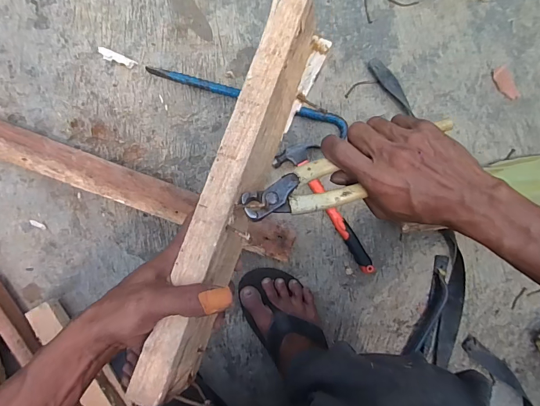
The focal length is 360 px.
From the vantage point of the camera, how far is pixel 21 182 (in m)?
0.60

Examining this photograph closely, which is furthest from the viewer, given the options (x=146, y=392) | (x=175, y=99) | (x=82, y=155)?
(x=175, y=99)

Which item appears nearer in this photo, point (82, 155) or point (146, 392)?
point (146, 392)

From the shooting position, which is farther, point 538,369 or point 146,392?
point 538,369

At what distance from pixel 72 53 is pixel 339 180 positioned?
515mm

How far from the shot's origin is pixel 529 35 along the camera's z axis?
655 millimetres

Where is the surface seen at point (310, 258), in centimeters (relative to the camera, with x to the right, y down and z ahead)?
(7.3, 9.8, 63.6)

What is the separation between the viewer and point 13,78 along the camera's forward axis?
58.8cm

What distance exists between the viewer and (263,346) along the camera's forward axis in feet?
2.06

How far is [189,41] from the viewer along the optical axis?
61.7 centimetres

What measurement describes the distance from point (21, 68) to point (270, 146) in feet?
1.59

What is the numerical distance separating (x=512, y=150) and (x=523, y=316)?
305 millimetres

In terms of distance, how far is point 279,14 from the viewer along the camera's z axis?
337mm

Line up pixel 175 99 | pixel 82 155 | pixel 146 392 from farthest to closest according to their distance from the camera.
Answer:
pixel 175 99 → pixel 82 155 → pixel 146 392

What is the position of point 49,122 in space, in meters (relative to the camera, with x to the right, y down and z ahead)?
(-0.361, -0.132, 0.598)

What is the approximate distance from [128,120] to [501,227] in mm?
560

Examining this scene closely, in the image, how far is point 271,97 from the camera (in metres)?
0.33

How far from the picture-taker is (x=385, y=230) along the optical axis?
0.65 metres

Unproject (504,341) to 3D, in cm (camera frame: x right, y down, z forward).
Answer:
(43.4, 25.6, 65.8)

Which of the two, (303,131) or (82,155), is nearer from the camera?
(82,155)

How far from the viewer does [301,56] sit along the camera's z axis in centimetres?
37.2

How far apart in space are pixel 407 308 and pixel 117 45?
681 mm

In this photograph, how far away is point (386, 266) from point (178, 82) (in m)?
0.48
